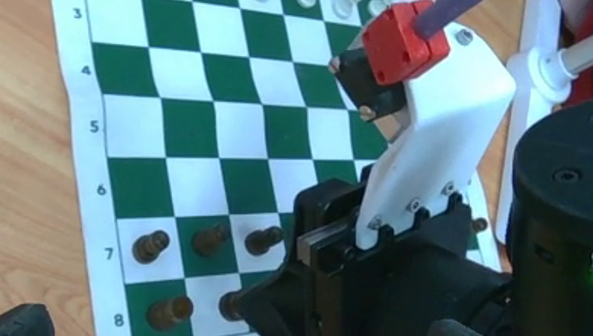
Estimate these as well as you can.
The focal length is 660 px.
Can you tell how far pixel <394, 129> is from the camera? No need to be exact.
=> 9 in
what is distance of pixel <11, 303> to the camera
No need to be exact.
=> 12 in
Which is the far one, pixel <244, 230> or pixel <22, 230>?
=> pixel <244, 230>
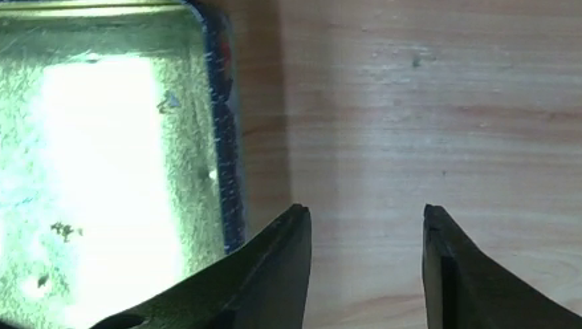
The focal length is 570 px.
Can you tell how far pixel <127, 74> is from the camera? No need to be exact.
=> 10 in
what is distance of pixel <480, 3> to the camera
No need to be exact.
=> 10 in
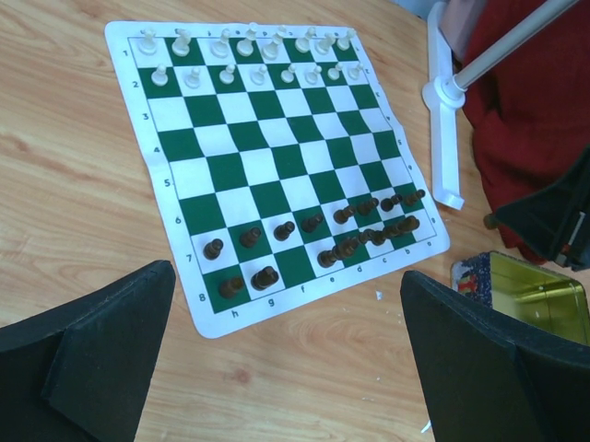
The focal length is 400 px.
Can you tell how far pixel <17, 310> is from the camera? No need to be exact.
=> 11 in
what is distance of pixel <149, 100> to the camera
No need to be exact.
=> 15 in
